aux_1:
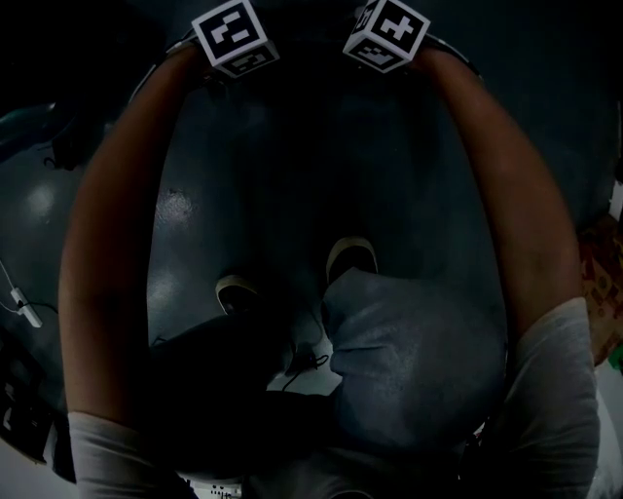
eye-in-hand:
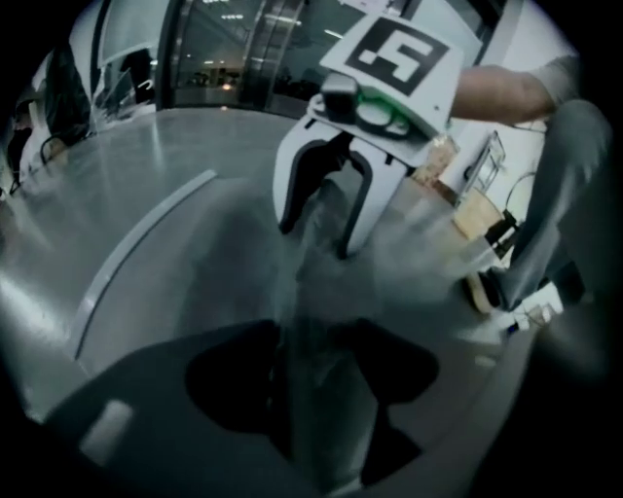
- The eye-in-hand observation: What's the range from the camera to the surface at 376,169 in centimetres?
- roughly 9.1cm
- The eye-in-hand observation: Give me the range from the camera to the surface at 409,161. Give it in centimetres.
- roughly 8.0cm
